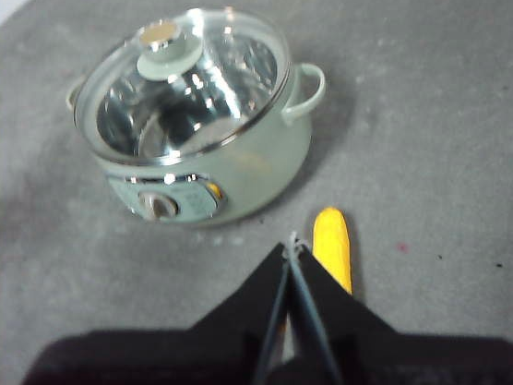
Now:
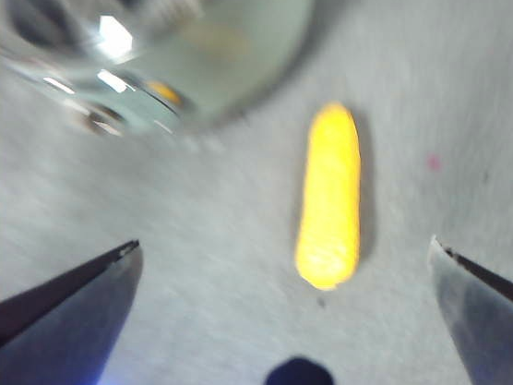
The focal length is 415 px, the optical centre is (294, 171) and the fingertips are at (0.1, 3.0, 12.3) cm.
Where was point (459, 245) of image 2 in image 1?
[428, 305]
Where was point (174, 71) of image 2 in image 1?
[218, 174]
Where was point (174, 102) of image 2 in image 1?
[217, 194]
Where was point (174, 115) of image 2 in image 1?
[214, 206]
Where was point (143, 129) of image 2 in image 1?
[189, 216]
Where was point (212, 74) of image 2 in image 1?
[245, 178]
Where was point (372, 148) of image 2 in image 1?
[357, 239]
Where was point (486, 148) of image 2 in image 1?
[438, 237]
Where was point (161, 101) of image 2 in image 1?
[208, 191]
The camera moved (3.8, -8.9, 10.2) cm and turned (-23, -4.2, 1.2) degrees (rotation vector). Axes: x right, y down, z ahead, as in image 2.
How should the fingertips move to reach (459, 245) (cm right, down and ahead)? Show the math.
In image 1: (428, 305)
Lens distortion: small
With the camera's turn undone = (428, 305) rotated by (23, 4.2, -1.2) degrees = (457, 132)
Parallax in y = 132 - 245 = -113 px
Pixels from centre = 132 - 171 = -39 px
Depth = (focal length * move down - pixels from centre * move ahead) / parallax = (415 * (-8.9) - (-39) * 10.2) / (-113) = (-3693.5 - (-397.8)) / (-113) = -3295.7 / (-113) = 29.2 cm
Right of the camera = (x - centre x) * depth / focal length = (459 - 294) * 29.2 / 415 = 11.6 cm
Down from the camera = (y - centre y) * depth / focal length = (245 - 171) * 29.2 / 415 = 5.2 cm
Offset = (right, down, depth) - fingertips = (11.6, 5.2, 29.2) - (0.1, 3.0, 12.3) = (11.5, 2.2, 16.9) cm
Between the fingers? no
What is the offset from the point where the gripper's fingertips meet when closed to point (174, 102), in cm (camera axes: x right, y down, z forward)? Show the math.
In image 1: (217, 194)
Lens distortion: small
With the camera's turn undone = (217, 194) rotated by (23, 4.2, -1.2) degrees = (244, 23)
Parallax in y = 23 - 102 = -79 px
Pixels from centre = 23 - 171 = -148 px
Depth = (focal length * move down - pixels from centre * move ahead) / parallax = (415 * (-8.9) - (-148) * 10.2) / (-79) = (-3693.5 - (-1509.6)) / (-79) = -2183.9 / (-79) = 27.6 cm
Right of the camera = (x - centre x) * depth / focal length = (174 - 294) * 27.6 / 415 = -8.0 cm
Down from the camera = (y - centre y) * depth / focal length = (102 - 171) * 27.6 / 415 = -4.6 cm
Offset = (right, down, depth) - fingertips = (-8.0, -4.6, 27.6) - (0.1, 3.0, 12.3) = (-8.1, -7.6, 15.3) cm
Between the fingers? no
